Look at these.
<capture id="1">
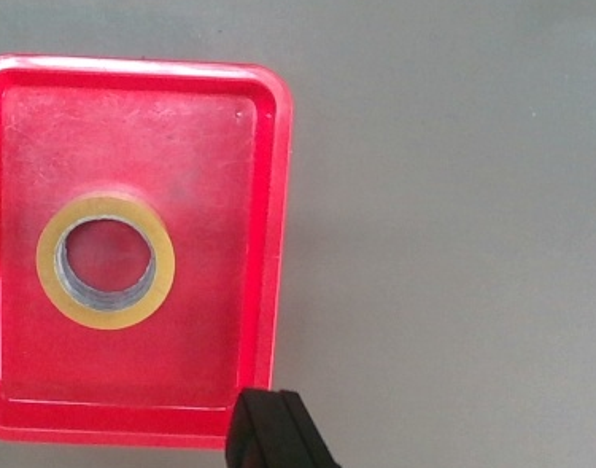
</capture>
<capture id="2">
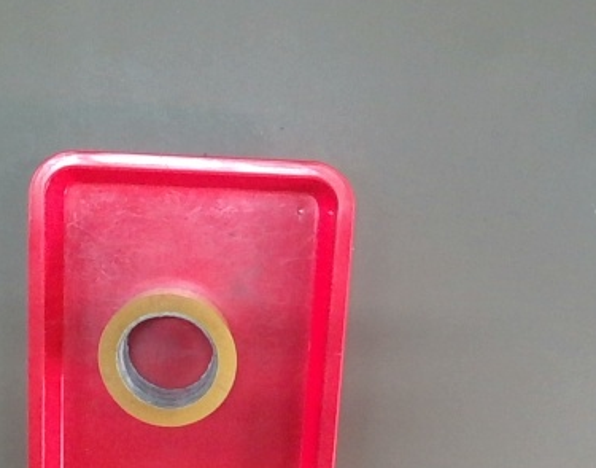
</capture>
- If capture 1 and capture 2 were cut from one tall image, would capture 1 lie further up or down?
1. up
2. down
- 2
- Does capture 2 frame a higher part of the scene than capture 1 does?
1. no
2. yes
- 2
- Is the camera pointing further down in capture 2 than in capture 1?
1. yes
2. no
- 2
